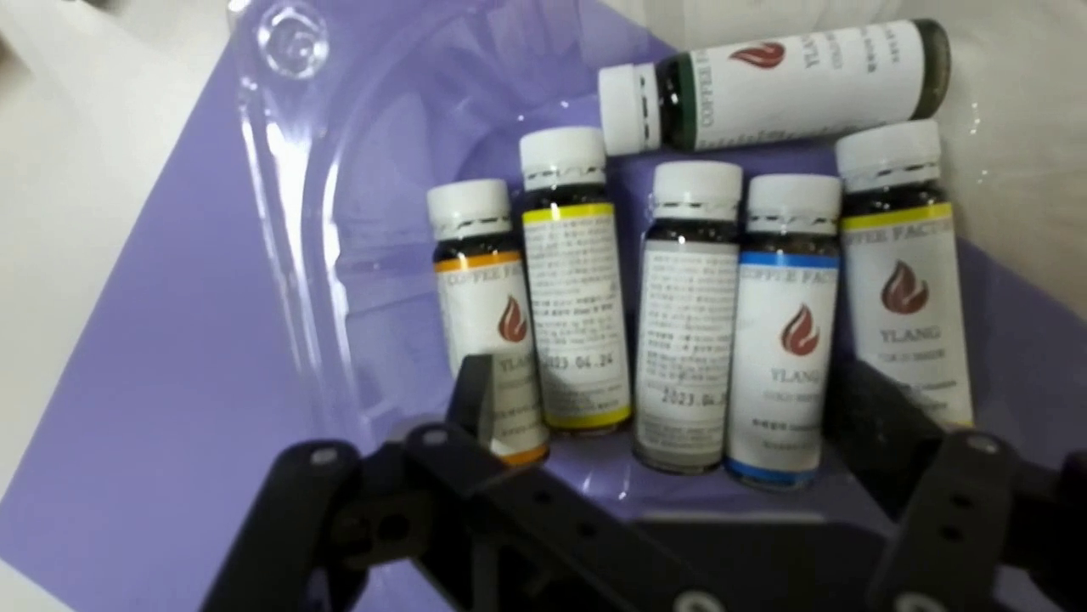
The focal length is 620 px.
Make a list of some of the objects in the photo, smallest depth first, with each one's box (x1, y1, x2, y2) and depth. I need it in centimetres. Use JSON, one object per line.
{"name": "small coffee bottle", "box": [598, 20, 951, 156], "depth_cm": 14.4}
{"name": "small coffee bottle", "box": [836, 120, 973, 425], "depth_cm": 14.7}
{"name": "small coffee bottle", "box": [725, 174, 841, 490], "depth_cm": 15.1}
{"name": "small coffee bottle", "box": [634, 162, 742, 473], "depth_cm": 15.6}
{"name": "small coffee bottle", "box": [520, 128, 631, 434], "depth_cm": 16.1}
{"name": "small coffee bottle", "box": [427, 179, 548, 465], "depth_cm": 16.4}
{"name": "clear plastic tray", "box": [232, 0, 901, 530], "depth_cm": 18.5}
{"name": "purple sheet", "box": [0, 60, 1087, 612], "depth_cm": 20.7}

